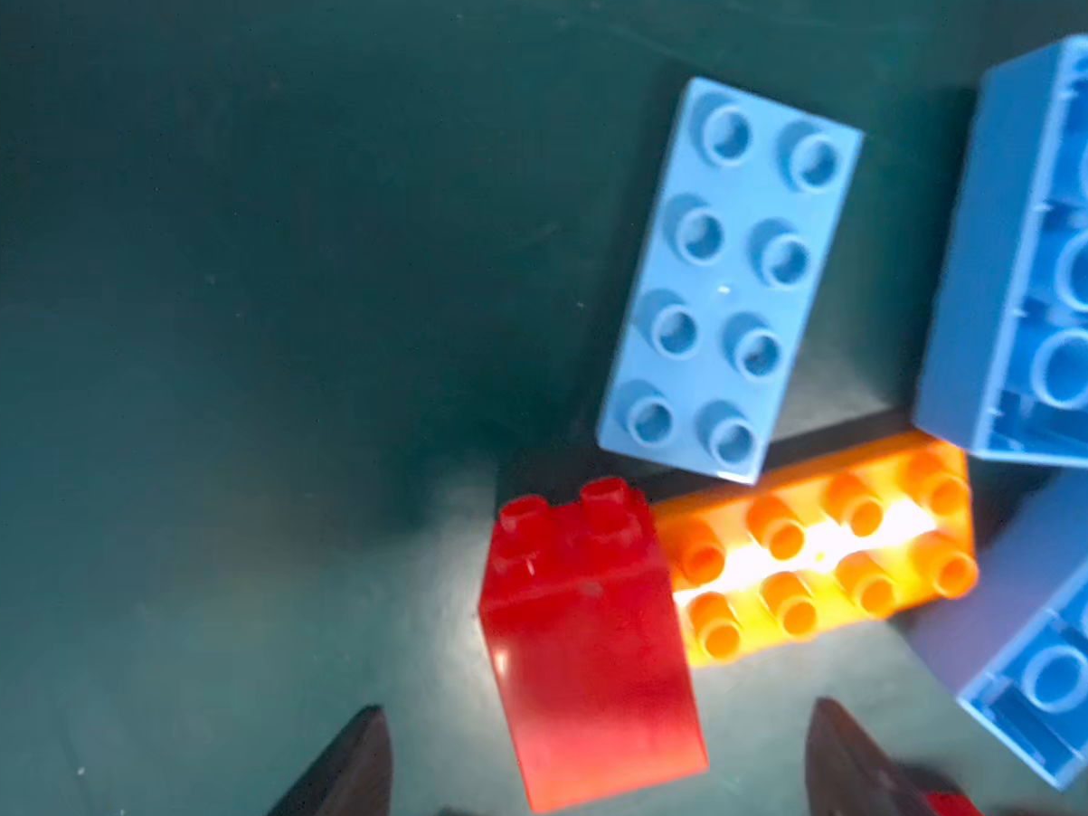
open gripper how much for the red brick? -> 31 mm
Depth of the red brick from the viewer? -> 98 mm
